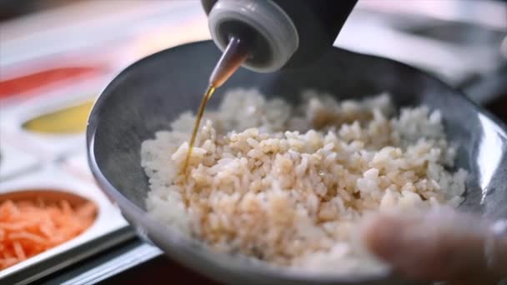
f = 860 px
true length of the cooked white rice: 131mm
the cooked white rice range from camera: 349mm
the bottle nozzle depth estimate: 356mm
